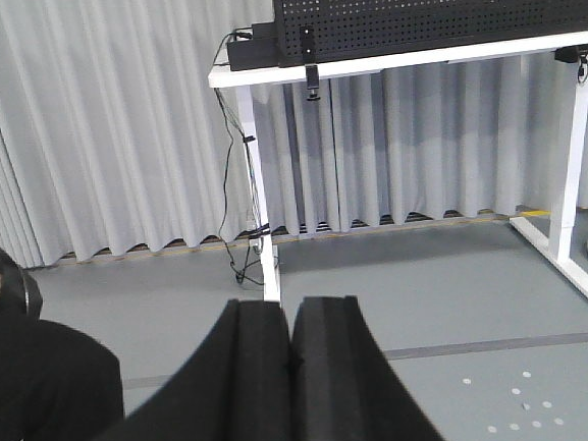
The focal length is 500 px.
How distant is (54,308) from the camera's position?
1932mm

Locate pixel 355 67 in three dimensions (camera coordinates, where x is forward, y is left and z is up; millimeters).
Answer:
(1243, -153, 382)

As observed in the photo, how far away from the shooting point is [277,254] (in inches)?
84.29

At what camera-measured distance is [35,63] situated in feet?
6.283

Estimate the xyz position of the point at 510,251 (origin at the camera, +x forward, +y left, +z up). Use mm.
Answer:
(1981, -847, -119)

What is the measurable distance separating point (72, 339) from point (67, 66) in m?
1.355

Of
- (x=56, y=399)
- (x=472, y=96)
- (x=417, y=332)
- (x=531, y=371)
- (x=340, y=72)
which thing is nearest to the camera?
(x=56, y=399)

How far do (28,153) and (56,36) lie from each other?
49.7 centimetres

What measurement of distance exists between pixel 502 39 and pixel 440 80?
0.702 m

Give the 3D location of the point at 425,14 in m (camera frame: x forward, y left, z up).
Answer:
(1.224, -0.323, 0.507)

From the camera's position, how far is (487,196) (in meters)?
2.223

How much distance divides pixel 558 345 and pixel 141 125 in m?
1.668

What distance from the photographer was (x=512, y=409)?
1274 mm

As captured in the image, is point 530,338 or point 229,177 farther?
point 229,177

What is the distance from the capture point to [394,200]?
2.172 metres

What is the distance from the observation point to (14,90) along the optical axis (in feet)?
6.412

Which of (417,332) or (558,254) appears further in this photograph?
(558,254)

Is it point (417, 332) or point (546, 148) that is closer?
point (417, 332)

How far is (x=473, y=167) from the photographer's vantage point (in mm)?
2125

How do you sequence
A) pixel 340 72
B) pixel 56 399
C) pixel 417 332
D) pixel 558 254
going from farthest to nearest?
pixel 558 254 → pixel 417 332 → pixel 340 72 → pixel 56 399

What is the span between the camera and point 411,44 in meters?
1.252

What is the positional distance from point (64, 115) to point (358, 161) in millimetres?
1219

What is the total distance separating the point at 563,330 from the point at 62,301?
1.762 meters
